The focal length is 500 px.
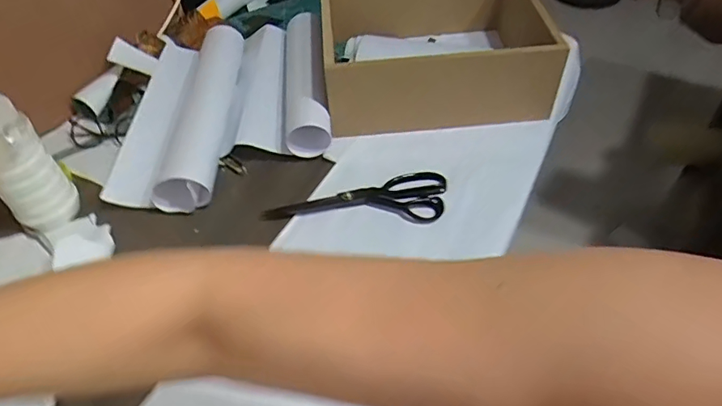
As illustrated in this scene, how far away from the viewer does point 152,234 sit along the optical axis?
0.670m

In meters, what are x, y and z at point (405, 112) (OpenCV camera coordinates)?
(0.093, -0.188, 1.031)

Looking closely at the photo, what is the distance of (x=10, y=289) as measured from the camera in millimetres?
282

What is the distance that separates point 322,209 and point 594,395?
19.77 inches

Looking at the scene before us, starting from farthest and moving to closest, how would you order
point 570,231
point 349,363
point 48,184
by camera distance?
point 570,231 → point 48,184 → point 349,363

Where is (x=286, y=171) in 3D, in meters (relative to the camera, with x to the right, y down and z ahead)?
(-0.109, -0.046, 0.723)

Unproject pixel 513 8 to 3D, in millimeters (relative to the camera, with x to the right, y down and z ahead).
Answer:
(274, -349, 894)

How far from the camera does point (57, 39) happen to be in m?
0.749

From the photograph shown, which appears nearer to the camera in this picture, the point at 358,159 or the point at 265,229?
the point at 265,229

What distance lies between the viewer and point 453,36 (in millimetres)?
939

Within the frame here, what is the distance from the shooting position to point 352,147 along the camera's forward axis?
0.776 meters

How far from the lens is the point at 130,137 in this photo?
749mm

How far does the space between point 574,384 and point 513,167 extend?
52.1 centimetres

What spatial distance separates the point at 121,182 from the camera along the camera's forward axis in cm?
69.2

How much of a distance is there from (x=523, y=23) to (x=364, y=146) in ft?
1.234

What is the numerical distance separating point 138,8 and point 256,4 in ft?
0.936

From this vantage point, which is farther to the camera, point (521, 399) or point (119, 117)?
point (119, 117)

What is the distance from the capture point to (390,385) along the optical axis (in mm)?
235

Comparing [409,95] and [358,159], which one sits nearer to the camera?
[358,159]

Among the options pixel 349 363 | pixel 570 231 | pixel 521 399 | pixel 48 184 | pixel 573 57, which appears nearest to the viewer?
pixel 521 399

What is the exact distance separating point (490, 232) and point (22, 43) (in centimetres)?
72.7

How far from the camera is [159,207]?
2.227 feet

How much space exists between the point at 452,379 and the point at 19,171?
60.2cm
